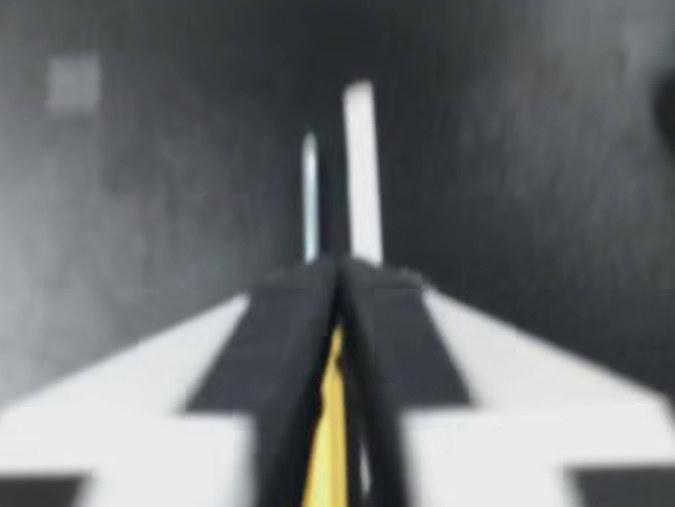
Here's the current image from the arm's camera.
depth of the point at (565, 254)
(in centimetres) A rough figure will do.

33

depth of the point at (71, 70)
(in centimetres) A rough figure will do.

36

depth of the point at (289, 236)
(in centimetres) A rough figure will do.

33

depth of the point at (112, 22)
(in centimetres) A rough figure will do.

36

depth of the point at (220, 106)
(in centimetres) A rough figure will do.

35

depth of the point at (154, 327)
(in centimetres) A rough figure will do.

32

